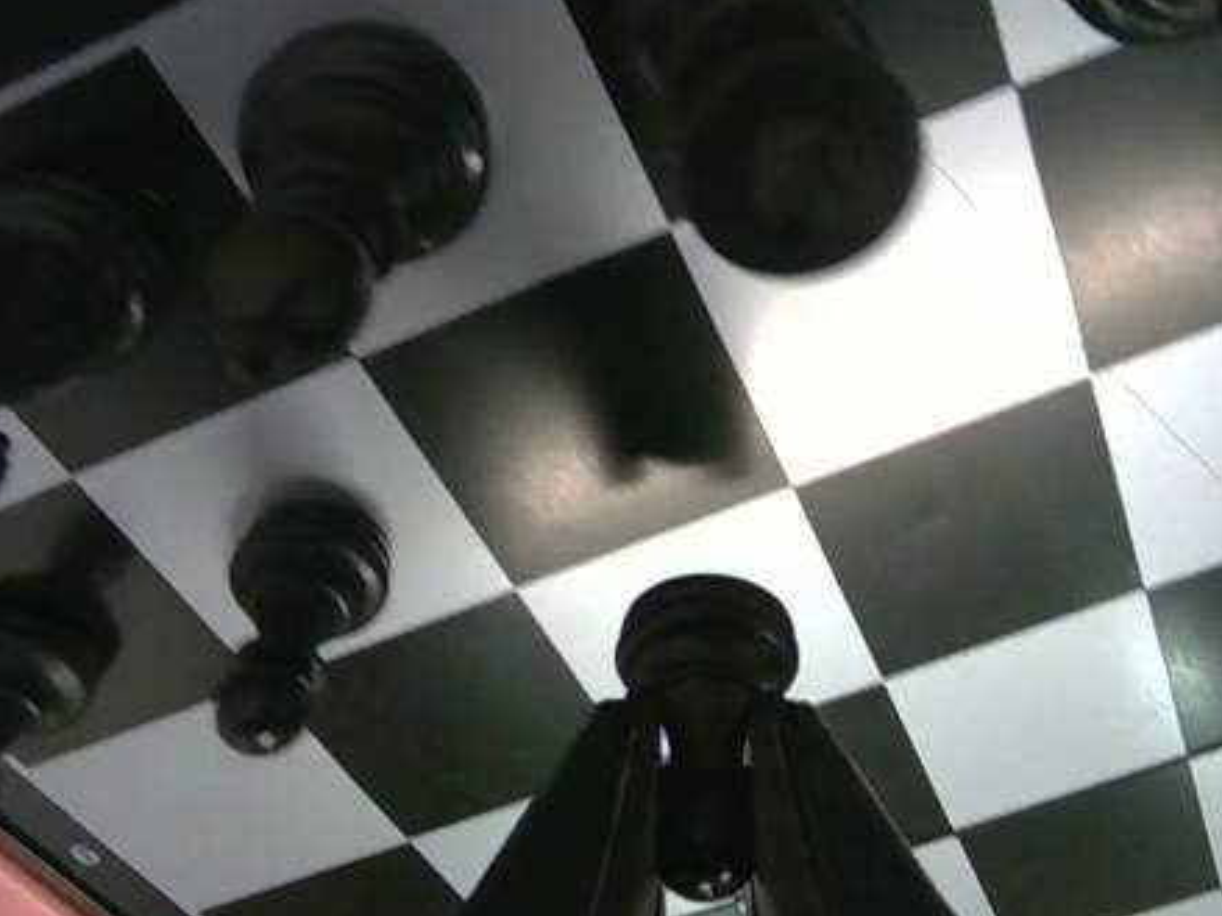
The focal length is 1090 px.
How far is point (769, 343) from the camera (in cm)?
10.2
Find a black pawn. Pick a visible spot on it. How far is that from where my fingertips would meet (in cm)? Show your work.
Where the fingertips would meet: at (707, 765), depth: about 9.5 cm
Black pawn: at (310, 569), depth: about 10.4 cm
Forward = object depth - fingertip depth = 10.4 - 9.5 = 0.9 cm
Right of the fingertips: about -3.8 cm
Down from the fingertips: about -1.6 cm
Distance = sqrt(forward^2 + right^2 + down^2) = sqrt(0.9^2 + (-3.8)^2 + (-1.6)^2) = 4.2 cm
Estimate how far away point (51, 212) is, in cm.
8.5
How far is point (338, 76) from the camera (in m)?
0.080
